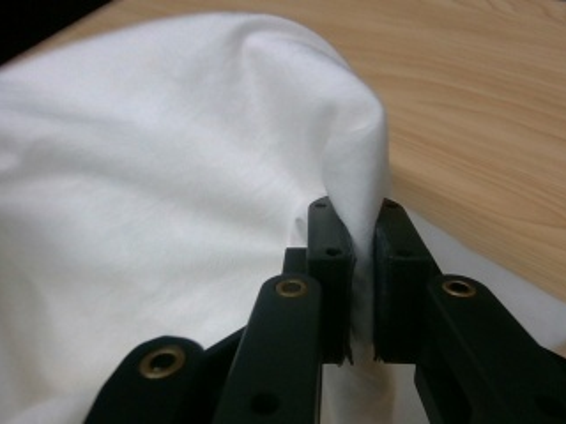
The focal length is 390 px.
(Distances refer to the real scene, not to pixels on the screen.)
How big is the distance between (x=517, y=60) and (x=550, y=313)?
0.567 ft

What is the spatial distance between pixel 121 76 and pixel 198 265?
130 mm

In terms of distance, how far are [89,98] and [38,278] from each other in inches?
4.36

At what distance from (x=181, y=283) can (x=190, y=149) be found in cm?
7.0

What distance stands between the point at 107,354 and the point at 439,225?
163 mm

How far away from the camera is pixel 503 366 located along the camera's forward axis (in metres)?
0.053

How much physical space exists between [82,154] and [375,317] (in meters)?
0.210

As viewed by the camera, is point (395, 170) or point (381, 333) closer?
point (381, 333)

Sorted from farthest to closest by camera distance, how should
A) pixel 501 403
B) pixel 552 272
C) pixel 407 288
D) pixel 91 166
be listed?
pixel 91 166, pixel 552 272, pixel 407 288, pixel 501 403

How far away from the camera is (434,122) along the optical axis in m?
0.222

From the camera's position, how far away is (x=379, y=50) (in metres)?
0.280

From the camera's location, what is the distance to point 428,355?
72 mm

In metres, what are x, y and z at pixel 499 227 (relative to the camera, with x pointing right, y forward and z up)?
(0.101, 0.172, -0.007)

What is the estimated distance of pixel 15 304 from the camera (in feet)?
0.656

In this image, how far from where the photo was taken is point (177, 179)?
0.206 meters

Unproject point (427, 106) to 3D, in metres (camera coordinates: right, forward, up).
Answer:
(0.090, 0.232, 0.065)

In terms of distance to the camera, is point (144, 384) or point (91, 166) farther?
point (91, 166)

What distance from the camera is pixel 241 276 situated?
17.7 centimetres

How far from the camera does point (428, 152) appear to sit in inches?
8.23

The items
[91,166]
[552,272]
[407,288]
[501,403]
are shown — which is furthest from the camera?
[91,166]

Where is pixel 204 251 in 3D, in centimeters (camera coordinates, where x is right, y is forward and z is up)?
(-3.7, 18.8, -1.9)

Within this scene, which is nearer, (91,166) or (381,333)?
(381,333)

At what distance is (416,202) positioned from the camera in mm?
191
